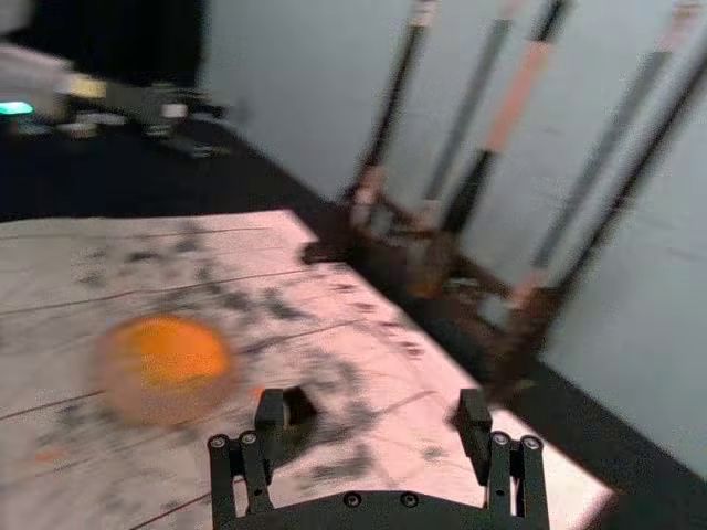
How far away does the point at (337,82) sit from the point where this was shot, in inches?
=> 26.1 in
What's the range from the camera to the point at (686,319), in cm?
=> 37.6 cm
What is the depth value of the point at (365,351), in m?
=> 0.401 m
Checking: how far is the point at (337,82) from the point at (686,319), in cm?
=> 53.6 cm
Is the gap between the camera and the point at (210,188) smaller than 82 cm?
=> Yep
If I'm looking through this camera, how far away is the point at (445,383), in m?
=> 0.393 m
